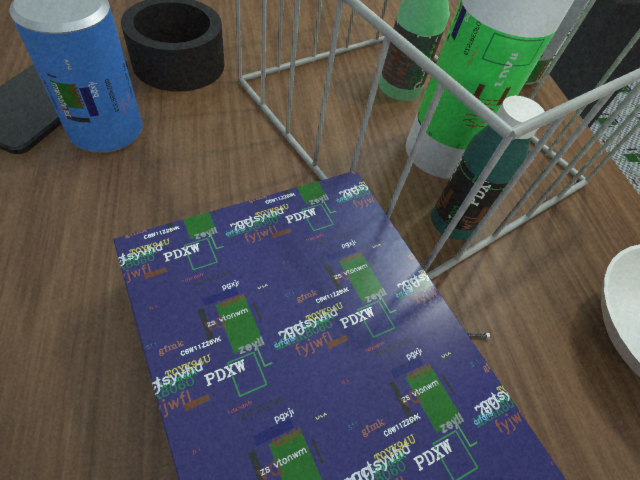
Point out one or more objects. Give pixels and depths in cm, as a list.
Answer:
- can [81,69]: 32.2 cm
- bottle [475,164]: 32.3 cm

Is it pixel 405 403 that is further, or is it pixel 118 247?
pixel 118 247

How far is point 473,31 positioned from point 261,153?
211 millimetres

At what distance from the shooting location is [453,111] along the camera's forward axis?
37.0cm

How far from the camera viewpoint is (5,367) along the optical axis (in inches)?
11.06

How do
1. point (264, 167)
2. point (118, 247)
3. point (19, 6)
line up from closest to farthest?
point (118, 247)
point (19, 6)
point (264, 167)

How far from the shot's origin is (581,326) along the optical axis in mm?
352

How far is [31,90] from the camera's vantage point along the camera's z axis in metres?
0.417

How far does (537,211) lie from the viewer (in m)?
0.410

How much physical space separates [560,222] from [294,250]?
0.921 ft

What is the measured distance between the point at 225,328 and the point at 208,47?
31.1 cm

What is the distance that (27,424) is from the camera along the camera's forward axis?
0.264 metres

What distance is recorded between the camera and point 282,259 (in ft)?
0.941

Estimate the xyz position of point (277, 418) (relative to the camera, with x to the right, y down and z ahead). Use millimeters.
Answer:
(-23, 96, 230)

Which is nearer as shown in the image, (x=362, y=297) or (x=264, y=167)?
(x=362, y=297)

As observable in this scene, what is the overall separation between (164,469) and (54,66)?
292mm

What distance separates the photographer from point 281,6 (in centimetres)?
43.2

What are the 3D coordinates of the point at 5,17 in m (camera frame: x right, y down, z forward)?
(-0.360, -0.254, 0.489)
